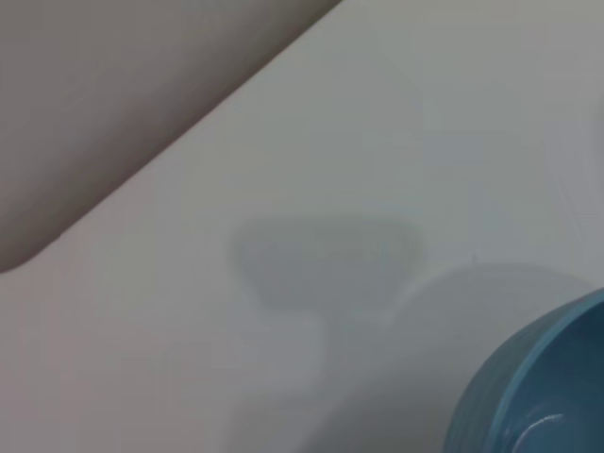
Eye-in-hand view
### What's the distance to pixel (215,312) from the camera position?
Somewhere near 314 millimeters.

### Any idea how far pixel (198,350) is from pixel (209,182)?
The distance is about 101 millimeters.

### What is the distance between the camera and pixel (209,182)?
348 millimeters, roughly.

